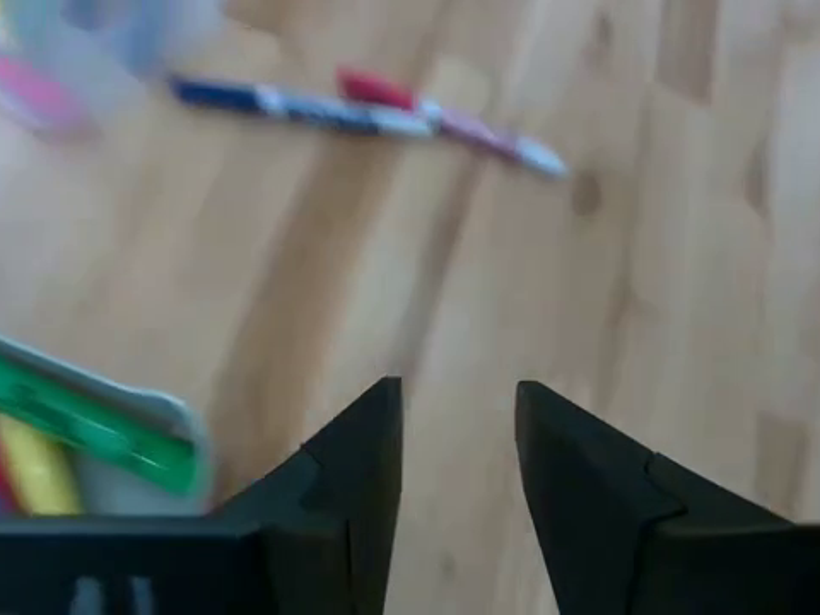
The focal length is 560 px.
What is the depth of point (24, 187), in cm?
26.1
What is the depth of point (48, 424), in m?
0.202
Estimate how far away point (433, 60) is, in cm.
33.0
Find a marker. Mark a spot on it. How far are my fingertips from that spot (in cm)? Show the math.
Where the fingertips would meet: pixel (470, 409), depth ≈ 11.0 cm
Marker: pixel (368, 87), depth ≈ 30.6 cm
Forward = object depth − fingertip depth = 30.6 − 11.0 = 19.6 cm
Right of the fingertips ≈ -3.8 cm
Down from the fingertips ≈ -14.4 cm
Straight-line distance = √(forward² + right² + down²) = √(19.6² + (-3.8)² + (-14.4)²) = 24.6 cm
